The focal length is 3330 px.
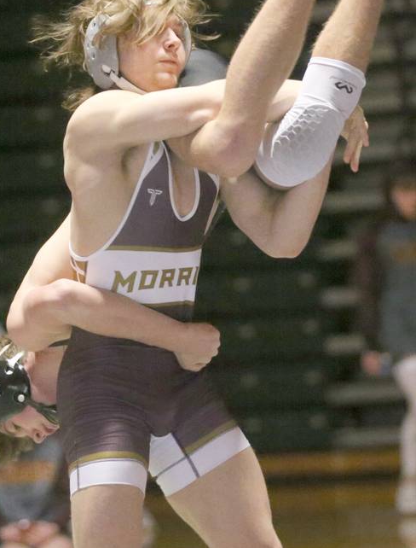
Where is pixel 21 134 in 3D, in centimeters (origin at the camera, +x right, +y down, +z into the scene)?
(-114, -86, 2046)

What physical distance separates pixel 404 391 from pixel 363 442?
2459 mm

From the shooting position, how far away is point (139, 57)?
20.2 feet

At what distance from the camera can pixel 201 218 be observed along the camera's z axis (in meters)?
6.26

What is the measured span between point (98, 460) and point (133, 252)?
396 millimetres

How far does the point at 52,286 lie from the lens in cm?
617

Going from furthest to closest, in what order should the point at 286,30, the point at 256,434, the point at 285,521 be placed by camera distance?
the point at 256,434, the point at 285,521, the point at 286,30

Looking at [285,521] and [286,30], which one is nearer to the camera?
[286,30]

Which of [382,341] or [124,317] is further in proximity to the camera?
[382,341]

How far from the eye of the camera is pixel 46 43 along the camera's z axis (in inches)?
787

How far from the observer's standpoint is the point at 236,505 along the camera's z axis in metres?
6.22

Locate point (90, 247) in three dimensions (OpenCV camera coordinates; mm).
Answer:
(-217, -48, 6177)

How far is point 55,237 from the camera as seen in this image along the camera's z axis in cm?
671

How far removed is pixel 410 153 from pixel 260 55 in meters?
14.6

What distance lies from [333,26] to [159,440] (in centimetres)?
98

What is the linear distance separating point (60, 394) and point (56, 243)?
394 millimetres

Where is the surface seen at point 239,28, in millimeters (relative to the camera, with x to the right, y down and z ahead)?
(187, -1477, 20091)

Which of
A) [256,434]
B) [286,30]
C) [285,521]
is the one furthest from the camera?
[256,434]

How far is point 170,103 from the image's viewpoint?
18.8 feet

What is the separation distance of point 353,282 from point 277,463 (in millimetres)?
1172

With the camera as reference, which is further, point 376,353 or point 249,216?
point 376,353

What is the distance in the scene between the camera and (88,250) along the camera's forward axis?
6.19 m

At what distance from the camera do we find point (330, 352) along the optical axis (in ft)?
65.9
